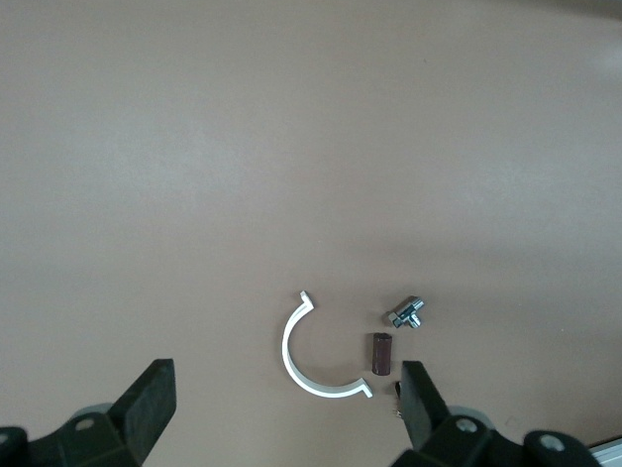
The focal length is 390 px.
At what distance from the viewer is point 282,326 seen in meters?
0.619

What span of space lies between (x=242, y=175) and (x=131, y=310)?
0.281 meters

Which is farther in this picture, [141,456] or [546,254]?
[546,254]

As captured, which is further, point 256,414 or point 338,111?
point 256,414

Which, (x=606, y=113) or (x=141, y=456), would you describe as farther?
(x=606, y=113)

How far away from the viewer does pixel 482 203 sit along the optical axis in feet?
1.989

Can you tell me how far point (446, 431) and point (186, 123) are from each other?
58.1cm

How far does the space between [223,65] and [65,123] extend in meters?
0.258

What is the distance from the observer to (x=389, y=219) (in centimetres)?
60.6

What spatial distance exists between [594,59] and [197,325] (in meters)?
0.749

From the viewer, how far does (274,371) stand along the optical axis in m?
0.625

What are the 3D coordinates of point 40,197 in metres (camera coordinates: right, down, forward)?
(-0.424, -0.056, 0.597)

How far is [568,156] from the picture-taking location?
23.70 inches

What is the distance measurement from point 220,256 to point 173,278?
0.083 m

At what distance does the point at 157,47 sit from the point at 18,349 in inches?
20.88

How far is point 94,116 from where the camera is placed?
1.925 ft

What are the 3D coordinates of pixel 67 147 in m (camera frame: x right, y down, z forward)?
(-0.376, -0.133, 0.590)

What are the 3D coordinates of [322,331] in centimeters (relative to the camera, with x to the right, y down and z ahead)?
(1.8, 15.9, 62.0)

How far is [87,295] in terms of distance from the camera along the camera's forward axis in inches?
24.06

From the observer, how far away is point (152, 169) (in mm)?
595

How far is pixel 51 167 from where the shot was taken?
0.593 meters
